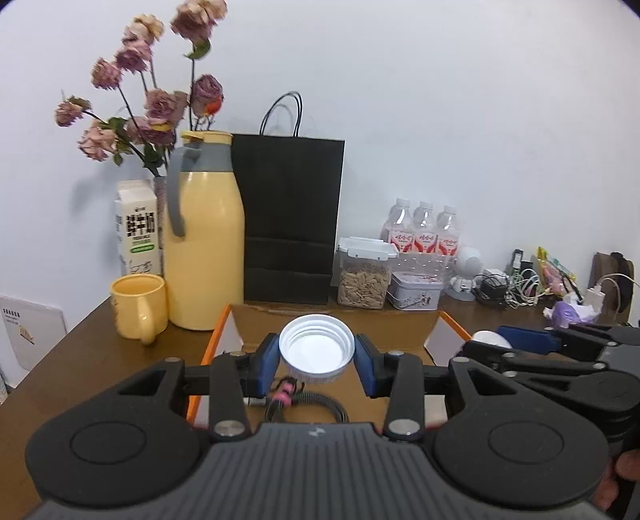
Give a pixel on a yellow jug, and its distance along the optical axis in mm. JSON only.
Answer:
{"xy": [205, 247], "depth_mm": 418}

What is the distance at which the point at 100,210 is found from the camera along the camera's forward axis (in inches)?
24.02

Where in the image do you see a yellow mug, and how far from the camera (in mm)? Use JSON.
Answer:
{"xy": [137, 306], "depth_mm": 365}

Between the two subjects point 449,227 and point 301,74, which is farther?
point 449,227

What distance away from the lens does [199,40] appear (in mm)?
317

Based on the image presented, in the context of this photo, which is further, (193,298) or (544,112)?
(544,112)

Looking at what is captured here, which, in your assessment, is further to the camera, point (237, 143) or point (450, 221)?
point (450, 221)

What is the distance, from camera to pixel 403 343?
449mm

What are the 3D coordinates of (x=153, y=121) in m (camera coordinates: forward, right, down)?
(0.388, -0.266, -0.235)

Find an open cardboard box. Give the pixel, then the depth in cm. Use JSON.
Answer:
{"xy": [383, 327], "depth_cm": 43.6}

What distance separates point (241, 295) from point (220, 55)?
542 mm

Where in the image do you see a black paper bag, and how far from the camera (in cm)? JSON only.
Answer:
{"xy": [292, 216], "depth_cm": 55.9}

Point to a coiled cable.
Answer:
(296, 400)

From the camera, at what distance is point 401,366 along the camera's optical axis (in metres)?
0.096

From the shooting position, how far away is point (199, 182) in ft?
1.313

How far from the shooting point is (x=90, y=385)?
273mm

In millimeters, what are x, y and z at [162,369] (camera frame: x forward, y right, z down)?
(86, -52, 34)

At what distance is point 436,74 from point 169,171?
25.50 inches

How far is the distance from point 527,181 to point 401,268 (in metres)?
0.487

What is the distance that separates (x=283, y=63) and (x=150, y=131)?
347 mm

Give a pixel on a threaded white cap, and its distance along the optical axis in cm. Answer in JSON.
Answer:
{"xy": [317, 346], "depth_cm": 14.4}

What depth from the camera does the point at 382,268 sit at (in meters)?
0.577

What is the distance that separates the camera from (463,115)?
2.035 feet
